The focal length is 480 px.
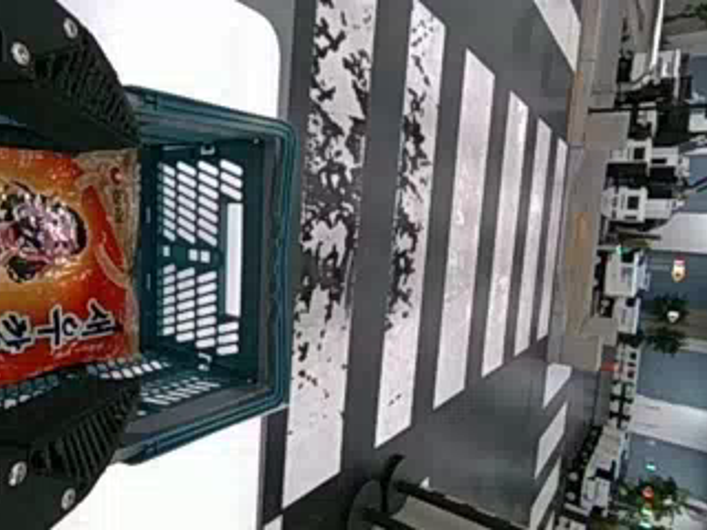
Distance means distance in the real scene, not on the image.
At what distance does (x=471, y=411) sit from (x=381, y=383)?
1.629 metres

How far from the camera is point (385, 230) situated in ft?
7.699

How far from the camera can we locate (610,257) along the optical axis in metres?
8.118

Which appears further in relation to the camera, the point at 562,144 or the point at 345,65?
the point at 562,144

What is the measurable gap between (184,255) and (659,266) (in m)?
14.030

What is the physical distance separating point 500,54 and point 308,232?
8.016 ft

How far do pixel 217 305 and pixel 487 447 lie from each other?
4441 millimetres

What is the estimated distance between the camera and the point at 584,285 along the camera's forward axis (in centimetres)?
695.6

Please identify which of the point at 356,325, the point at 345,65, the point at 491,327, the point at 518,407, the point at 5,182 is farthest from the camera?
the point at 518,407

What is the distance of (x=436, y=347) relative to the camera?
3.054 meters

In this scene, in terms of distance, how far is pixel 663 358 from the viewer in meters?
12.527

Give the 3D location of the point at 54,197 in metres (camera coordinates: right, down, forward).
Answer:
(-0.202, -0.045, 0.304)

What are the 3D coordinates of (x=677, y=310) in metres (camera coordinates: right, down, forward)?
(7.757, 1.095, 12.237)

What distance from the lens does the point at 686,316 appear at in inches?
484.20

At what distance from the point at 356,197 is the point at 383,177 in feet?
0.775

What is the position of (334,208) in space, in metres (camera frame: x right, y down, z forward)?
(-0.081, -0.230, 1.959)

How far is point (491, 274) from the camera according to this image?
3.846 meters

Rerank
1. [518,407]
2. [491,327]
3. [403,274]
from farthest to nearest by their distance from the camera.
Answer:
[518,407], [491,327], [403,274]

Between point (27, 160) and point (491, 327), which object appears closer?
point (27, 160)

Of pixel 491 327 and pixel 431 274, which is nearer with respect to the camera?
pixel 431 274

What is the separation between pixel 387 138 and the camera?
2262mm

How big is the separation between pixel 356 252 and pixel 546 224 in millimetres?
3735

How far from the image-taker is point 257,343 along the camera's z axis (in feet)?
1.153
